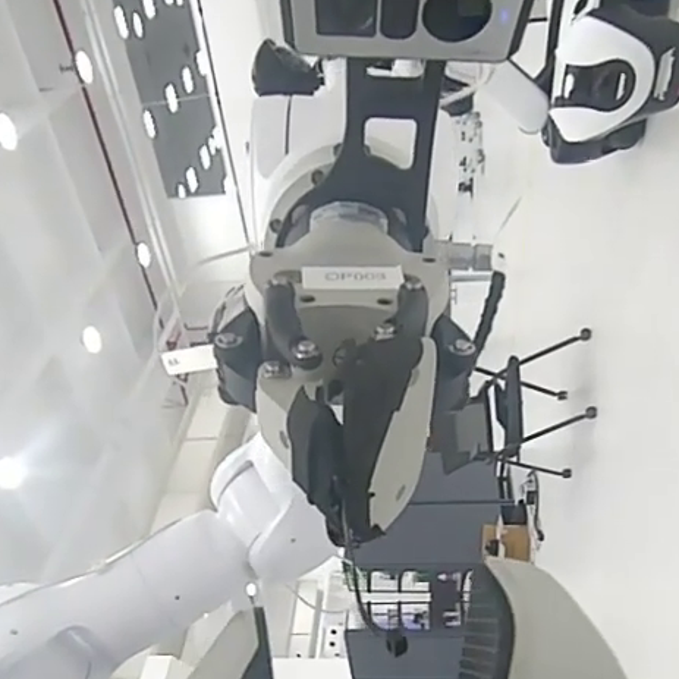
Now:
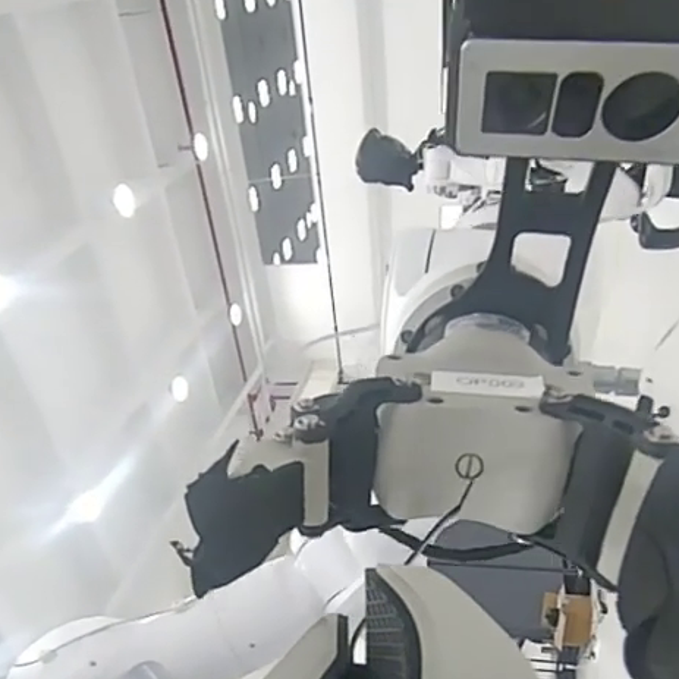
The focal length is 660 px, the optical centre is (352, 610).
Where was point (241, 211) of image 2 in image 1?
[137, 139]
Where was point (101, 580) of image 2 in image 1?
[32, 550]
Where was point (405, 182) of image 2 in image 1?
[305, 96]
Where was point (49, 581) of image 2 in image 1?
out of view
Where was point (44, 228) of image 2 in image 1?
out of view
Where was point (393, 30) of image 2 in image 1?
out of view
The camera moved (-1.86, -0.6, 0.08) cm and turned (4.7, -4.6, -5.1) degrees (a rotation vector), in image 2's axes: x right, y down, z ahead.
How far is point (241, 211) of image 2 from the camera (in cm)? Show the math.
Same point in image 1: (137, 139)
Lens distortion: small
With the camera's turn undone = (137, 139) rotated by (-4.7, 4.6, 5.1) degrees = (241, 211)
Parallax in x = 241 - 241 = 0 px, too small to triangulate
Depth by eye ≈ 689.1 cm
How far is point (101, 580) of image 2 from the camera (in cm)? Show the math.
Same point in image 1: (32, 550)
Lens distortion: small
With the camera's turn undone = (32, 550) rotated by (-4.7, 4.6, 5.1) degrees = (101, 581)
Parallax in y = 581 - 580 = 1 px, too small to triangulate
Depth by eye ≈ 635.4 cm
